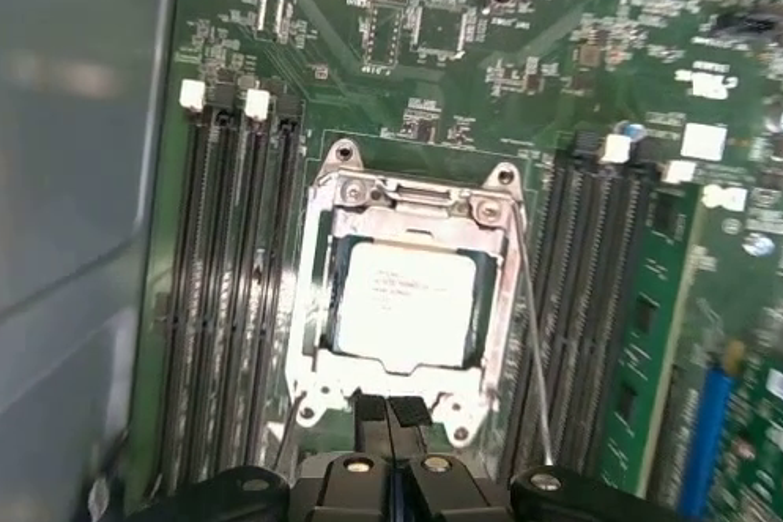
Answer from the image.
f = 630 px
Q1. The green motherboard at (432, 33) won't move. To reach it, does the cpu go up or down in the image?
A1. up

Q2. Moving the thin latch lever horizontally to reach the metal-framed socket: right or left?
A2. left

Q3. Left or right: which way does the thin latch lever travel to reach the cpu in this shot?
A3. left

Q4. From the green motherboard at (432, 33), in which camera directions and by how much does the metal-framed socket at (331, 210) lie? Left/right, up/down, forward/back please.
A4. left: 35 millimetres / down: 60 millimetres / forward: 4 millimetres

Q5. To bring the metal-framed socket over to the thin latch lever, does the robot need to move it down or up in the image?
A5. down

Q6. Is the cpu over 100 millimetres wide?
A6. no

